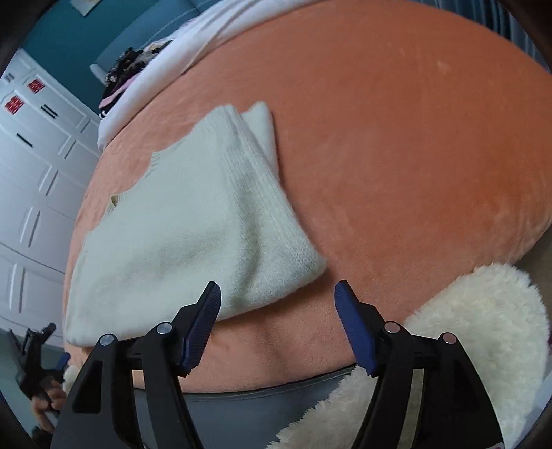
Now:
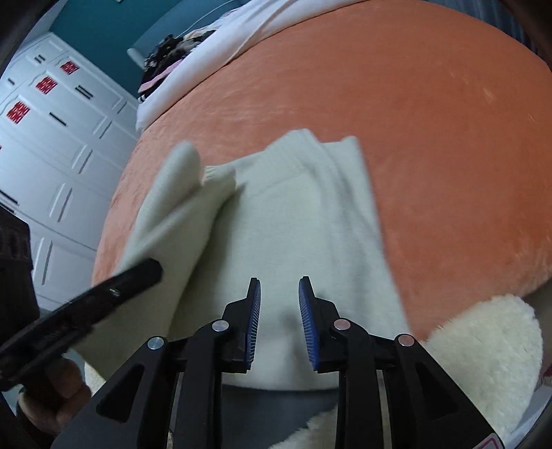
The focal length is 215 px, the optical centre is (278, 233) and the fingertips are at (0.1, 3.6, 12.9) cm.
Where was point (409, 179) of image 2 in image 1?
[357, 151]
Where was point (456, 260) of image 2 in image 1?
[423, 230]
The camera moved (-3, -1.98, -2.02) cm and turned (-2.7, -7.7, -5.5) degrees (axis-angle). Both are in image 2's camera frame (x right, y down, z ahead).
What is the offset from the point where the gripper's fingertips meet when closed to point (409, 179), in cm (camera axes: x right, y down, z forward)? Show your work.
Same point in image 1: (357, 151)
Lens distortion: large, but it mostly cancels out here
Without the rotation = (357, 151) rotated by (2.7, 7.7, 5.5) degrees = (403, 144)
Parallax in y = 144 - 179 = -35 px
Pixels from centre = 144 - 233 = -89 px
Depth = (focal length × move down - pixels from centre × move ahead) / parallax = (215 × (-1.98) - (-89) × (-2.02)) / (-35) = (-425.7 - 179.78) / (-35) = -605.48 / (-35) = 17.3 cm
Right of the camera ≈ 12.5 cm
Down from the camera ≈ -5.1 cm
From the fingertips = (right, down, depth) - fingertips = (12.5, -5.1, 17.3) - (0.1, 3.6, 12.9) = (12.4, -8.7, 4.4) cm
Would the fingertips close on that exact spot? no
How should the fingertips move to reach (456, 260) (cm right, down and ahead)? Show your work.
Same point in image 1: (423, 230)
Lens distortion: too large to triangulate
Depth by eye ≈ 13.3 cm
Right of the camera ≈ 14.9 cm
Down from the camera ≈ 2.3 cm
From the fingertips = (right, down, depth) - fingertips = (14.9, 2.3, 13.3) - (0.1, 3.6, 12.9) = (14.8, -1.3, 0.4) cm
Would the fingertips close on that exact spot? no
